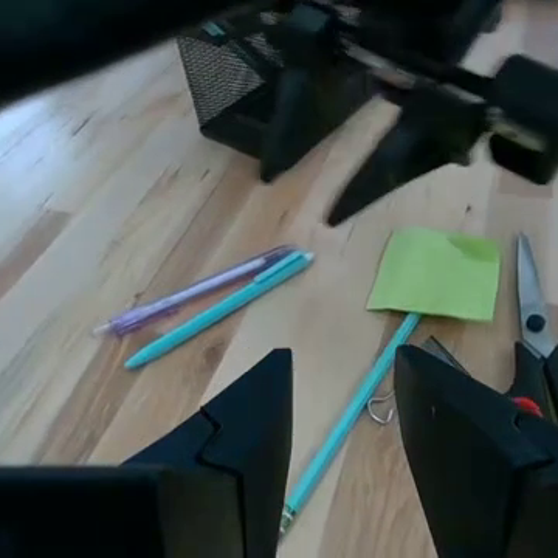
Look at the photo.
planar TCP move to the red-handled scissors ... 0.122 m to the right, 0.092 m down
end effector tip to the teal pen at <295, 262> distance ... 0.235 m
the red-handled scissors z distance from camera ... 0.269 m
